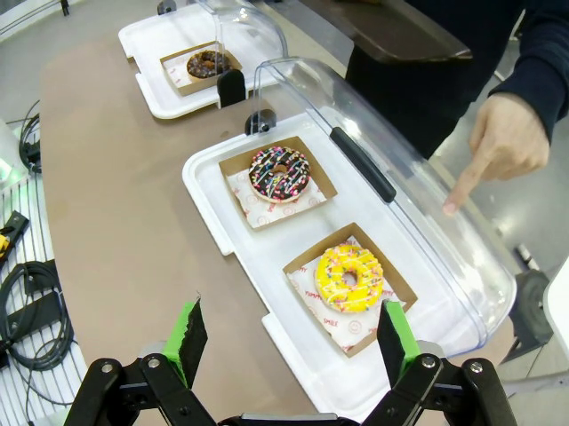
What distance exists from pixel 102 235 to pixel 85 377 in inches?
17.01

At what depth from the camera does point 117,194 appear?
48.5cm

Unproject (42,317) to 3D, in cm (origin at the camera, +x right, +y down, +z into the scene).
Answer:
(-48.1, 19.3, 49.0)

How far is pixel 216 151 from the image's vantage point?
50.5 centimetres

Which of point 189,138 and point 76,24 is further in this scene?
point 76,24

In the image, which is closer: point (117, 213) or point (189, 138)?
point (117, 213)

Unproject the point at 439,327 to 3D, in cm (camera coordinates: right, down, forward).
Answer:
(22.4, 15.7, 41.3)

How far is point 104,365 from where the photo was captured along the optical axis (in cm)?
8.7

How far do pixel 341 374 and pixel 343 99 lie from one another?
341 millimetres

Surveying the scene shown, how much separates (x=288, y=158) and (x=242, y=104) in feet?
0.64

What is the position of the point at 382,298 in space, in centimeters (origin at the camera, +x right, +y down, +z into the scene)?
(13.4, 10.8, 42.1)

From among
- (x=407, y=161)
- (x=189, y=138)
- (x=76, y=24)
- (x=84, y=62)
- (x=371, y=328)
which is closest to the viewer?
(x=407, y=161)

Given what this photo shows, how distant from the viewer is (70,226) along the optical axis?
1.480ft

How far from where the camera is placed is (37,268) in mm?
533

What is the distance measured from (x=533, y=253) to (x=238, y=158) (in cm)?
191.7

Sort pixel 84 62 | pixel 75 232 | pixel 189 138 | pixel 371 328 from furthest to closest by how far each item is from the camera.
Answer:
pixel 84 62
pixel 189 138
pixel 75 232
pixel 371 328

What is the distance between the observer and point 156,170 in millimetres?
511

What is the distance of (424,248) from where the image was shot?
0.28 meters

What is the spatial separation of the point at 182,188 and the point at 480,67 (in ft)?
1.75

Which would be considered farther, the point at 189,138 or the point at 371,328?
the point at 189,138

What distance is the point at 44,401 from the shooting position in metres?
0.42

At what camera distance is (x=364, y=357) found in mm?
390

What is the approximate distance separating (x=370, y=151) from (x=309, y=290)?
8.09 inches
